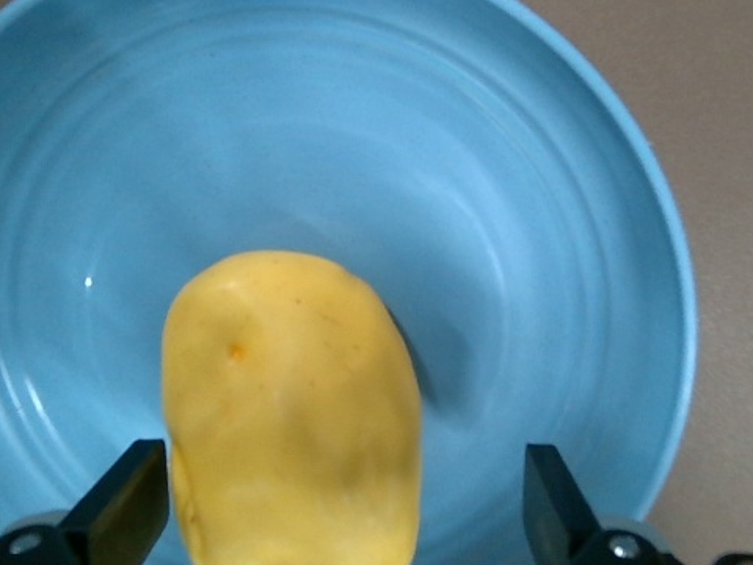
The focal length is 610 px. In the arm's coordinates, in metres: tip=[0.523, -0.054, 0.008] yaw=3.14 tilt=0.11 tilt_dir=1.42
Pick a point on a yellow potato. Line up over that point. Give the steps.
Yellow potato: at (295, 413)
Where the gripper would land: (351, 457)
Error right in the picture ~ -0.008 m
Error up in the picture ~ 0.031 m
Picture right, in the arm's axes = (cos(yaw), sin(yaw)) = (cos(3.14), sin(3.14)) = (-1.000, 0.002)
Picture up, in the arm's axes = (-sin(yaw), cos(yaw)) = (-0.002, -1.000)
Move = error right * picture right + error up * picture up = -0.008 * (-1.000, 0.002) + 0.031 * (-0.002, -1.000) = (0.008, -0.031) m
Goal = tip + move = (0.523, -0.054) + (0.008, -0.031) = (0.531, -0.085) m
Distance to move = sqrt(0.008**2 + (-0.031)**2) = 0.032 m
Lined up already (within 0.02 m)? 0.032 >= 0.02, so no
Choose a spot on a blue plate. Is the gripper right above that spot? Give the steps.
Blue plate: at (204, 93)
Where the gripper would land: (351, 457)
Error right in the picture ~ -0.033 m
Error up in the picture ~ 0.096 m
Picture right, in the arm's axes = (cos(yaw), sin(yaw)) = (cos(3.14), sin(3.14)) = (-1.000, 0.002)
Picture up, in the arm's axes = (-sin(yaw), cos(yaw)) = (-0.002, -1.000)
Move = error right * picture right + error up * picture up = -0.033 * (-1.000, 0.002) + 0.096 * (-0.002, -1.000) = (0.033, -0.096) m
Goal = tip + move = (0.523, -0.054) + (0.033, -0.096) = (0.556, -0.150) m
Distance to move = sqrt(0.033**2 + (-0.096)**2) = 0.102 m
Lined up (within 0.02 m)? 0.102 >= 0.02, so no
